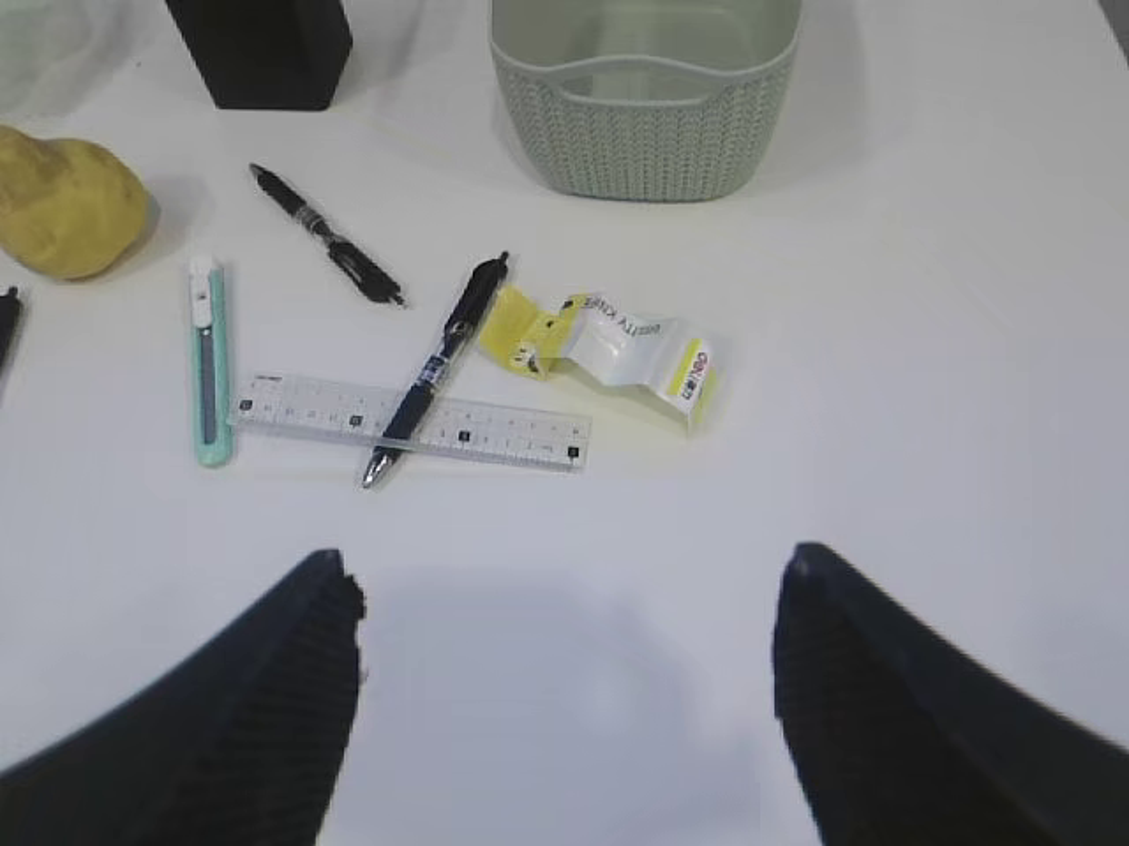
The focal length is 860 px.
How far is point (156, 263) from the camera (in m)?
0.476
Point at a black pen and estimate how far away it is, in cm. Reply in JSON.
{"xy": [374, 282], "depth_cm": 44.7}
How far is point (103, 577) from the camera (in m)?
0.376
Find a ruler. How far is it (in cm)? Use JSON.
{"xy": [291, 406], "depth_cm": 39.6}
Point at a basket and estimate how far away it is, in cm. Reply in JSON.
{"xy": [637, 97], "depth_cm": 41.4}
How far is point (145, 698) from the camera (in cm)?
8.1
